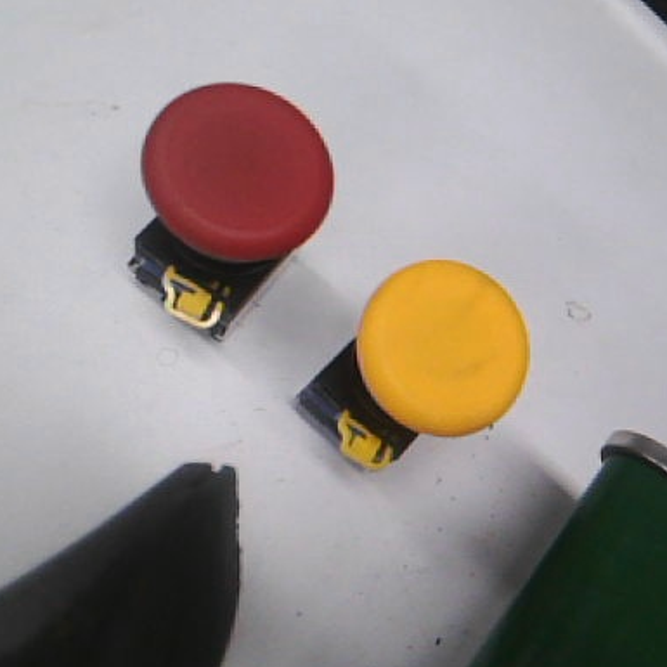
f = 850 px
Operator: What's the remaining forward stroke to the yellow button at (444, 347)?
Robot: 6.9 cm ahead.
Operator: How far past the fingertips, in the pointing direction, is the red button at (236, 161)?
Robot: 7.8 cm.
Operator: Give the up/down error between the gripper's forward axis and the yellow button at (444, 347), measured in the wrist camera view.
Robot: Should be 0.4 cm up.
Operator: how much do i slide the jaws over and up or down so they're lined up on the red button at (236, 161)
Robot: Go 4.5 cm left and 4.1 cm up.
